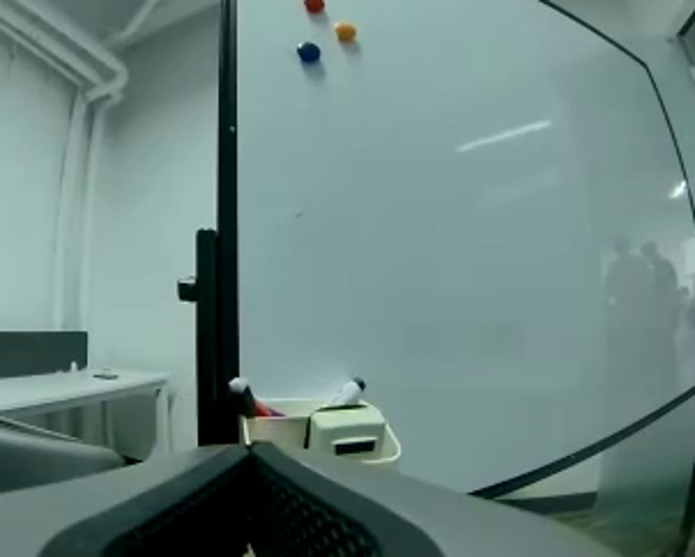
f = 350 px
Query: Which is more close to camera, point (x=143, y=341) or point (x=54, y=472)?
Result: Point (x=54, y=472)
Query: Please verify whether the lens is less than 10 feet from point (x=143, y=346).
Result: Yes
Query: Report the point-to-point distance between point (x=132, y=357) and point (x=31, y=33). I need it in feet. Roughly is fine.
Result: ~7 feet
